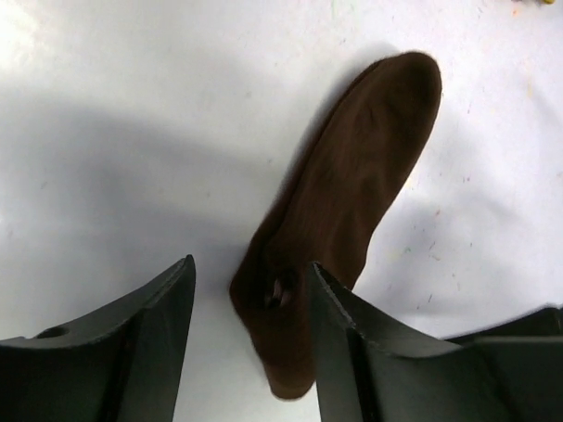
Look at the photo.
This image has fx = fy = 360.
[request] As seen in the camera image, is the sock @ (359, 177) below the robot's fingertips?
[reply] No.
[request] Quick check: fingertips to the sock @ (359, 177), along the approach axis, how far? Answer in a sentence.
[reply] The gripper's remaining advance to be level with the sock @ (359, 177) is 73 mm.
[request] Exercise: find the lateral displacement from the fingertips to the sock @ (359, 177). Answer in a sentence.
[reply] The sideways correction needed to align the end effector with the sock @ (359, 177) is 59 mm right.
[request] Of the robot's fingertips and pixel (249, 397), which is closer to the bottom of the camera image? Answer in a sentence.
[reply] Pixel (249, 397) is nearer the bottom of the camera image than the robot's fingertips.
